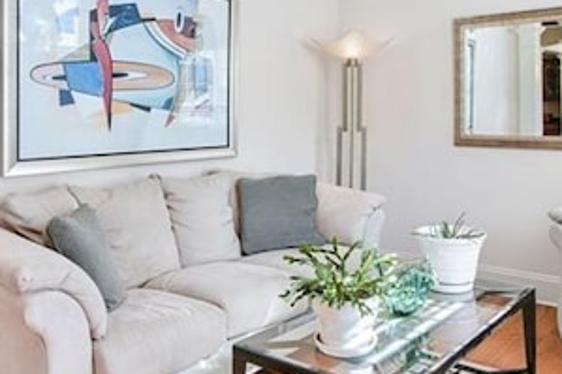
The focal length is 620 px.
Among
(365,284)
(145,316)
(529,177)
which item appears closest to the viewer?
(365,284)

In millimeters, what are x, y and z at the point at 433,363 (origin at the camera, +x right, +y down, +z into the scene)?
(437, 499, 1784)

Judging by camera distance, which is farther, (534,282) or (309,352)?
(534,282)

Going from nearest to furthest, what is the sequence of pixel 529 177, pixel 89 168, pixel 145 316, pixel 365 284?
pixel 365 284, pixel 145 316, pixel 89 168, pixel 529 177

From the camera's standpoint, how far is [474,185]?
4063 millimetres

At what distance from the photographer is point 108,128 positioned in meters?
3.14

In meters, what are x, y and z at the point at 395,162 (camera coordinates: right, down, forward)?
(0.84, -0.19, 4.44)

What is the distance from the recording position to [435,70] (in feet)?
13.7

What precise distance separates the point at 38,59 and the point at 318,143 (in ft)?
7.49

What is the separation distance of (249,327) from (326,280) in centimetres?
85

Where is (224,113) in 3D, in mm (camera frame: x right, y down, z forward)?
(-343, -459, 3784)

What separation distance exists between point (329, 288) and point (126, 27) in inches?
78.2

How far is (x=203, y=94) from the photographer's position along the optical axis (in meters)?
3.64

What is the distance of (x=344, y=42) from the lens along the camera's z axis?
4158mm

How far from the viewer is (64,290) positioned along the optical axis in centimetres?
198

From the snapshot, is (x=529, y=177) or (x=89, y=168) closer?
(x=89, y=168)

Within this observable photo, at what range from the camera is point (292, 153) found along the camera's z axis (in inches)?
172

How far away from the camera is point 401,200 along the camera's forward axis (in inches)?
174

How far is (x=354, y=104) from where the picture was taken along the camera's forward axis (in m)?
4.54

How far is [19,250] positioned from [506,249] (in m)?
3.00

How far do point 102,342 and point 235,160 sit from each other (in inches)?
78.0

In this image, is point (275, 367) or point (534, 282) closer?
point (275, 367)

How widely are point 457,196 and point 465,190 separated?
67 millimetres
